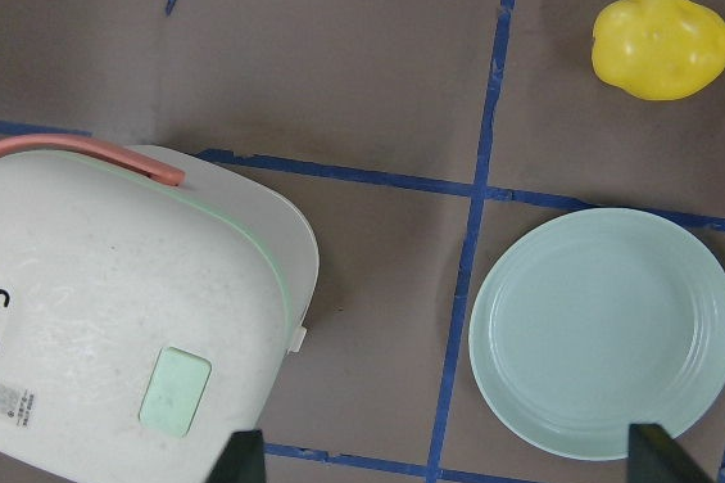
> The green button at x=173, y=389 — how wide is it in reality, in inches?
around 1.0 in
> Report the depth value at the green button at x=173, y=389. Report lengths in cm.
around 29.2 cm
